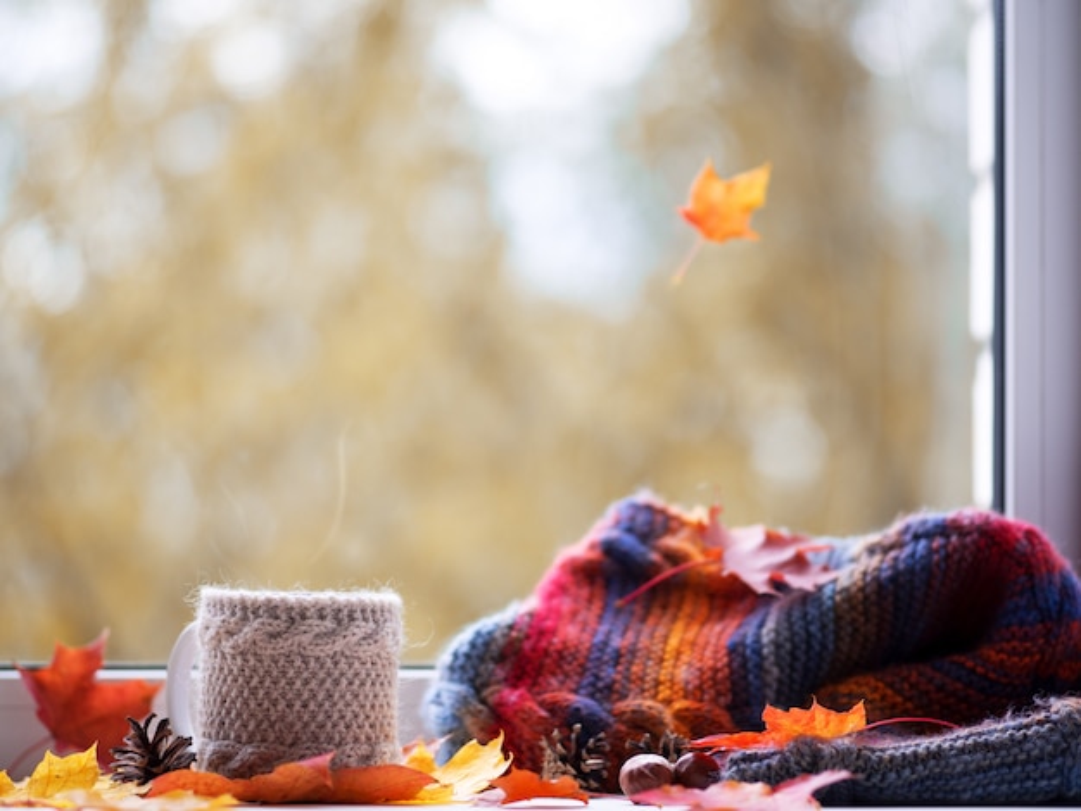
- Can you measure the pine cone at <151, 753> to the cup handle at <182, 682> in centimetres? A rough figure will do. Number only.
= 5
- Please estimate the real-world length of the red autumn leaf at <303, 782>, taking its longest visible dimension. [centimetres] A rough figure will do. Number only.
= 13
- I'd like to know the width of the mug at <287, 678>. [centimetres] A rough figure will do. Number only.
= 11
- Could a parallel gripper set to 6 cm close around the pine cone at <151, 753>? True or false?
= True.
